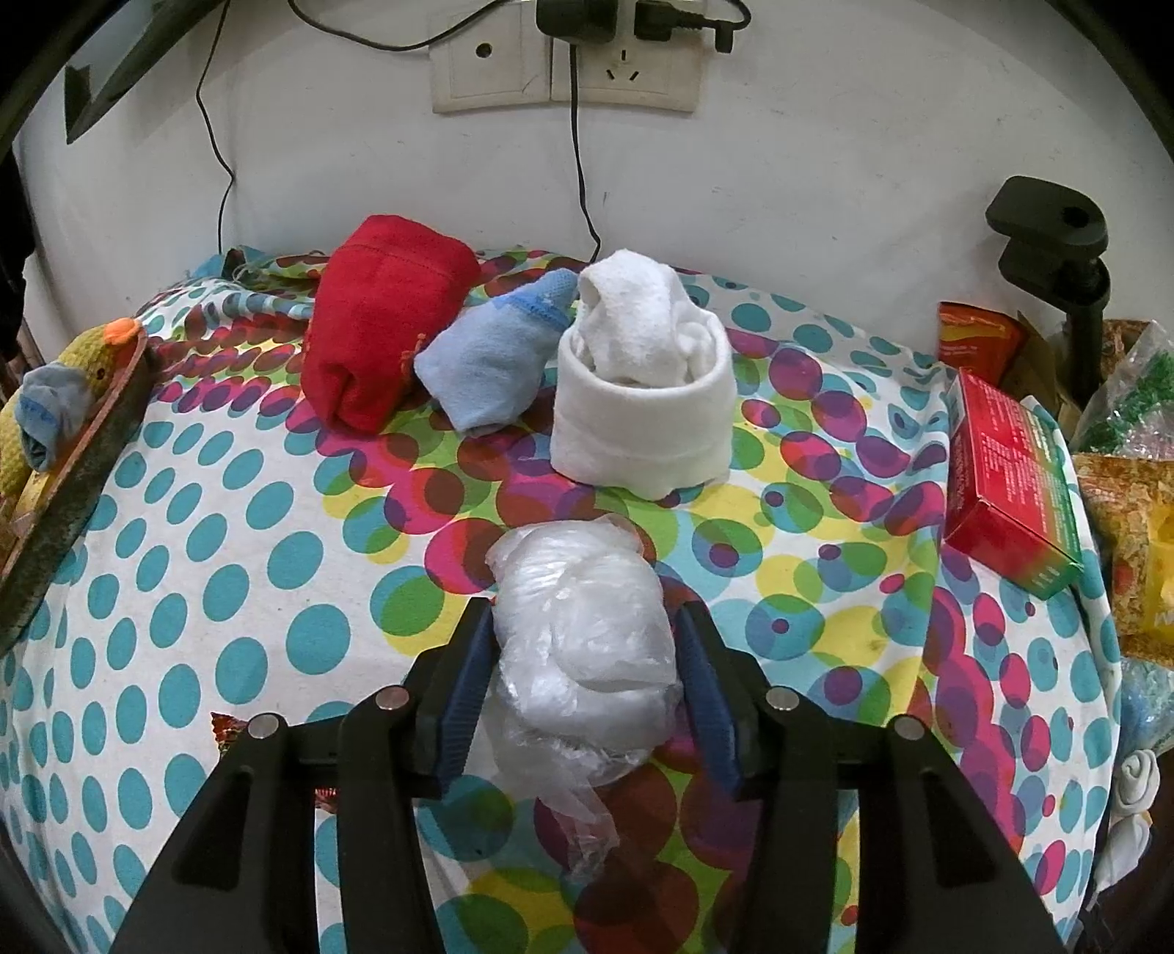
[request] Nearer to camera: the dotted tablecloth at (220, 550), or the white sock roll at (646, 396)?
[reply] white sock roll
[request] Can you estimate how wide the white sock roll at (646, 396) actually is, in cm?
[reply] 5
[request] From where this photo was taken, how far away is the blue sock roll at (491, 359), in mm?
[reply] 145
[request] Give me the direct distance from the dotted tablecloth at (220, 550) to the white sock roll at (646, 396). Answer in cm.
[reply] 17
